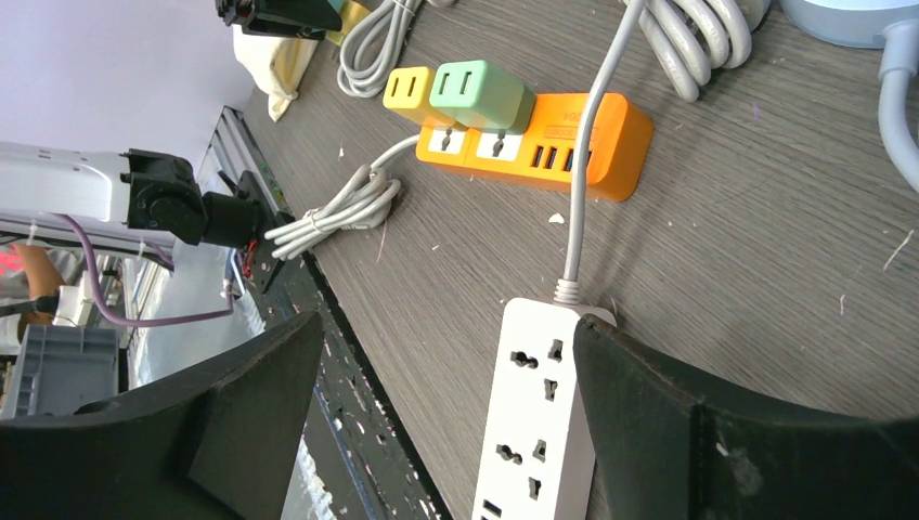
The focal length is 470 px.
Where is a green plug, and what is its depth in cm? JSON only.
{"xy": [480, 94], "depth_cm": 24.0}
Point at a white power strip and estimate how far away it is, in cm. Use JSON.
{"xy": [538, 446], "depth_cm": 22.9}
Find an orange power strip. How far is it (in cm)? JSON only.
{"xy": [528, 159], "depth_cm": 26.6}
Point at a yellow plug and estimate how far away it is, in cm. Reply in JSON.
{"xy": [406, 96], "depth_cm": 28.3}
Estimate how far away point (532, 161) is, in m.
0.27
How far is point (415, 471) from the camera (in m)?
0.34
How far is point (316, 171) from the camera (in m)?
0.51
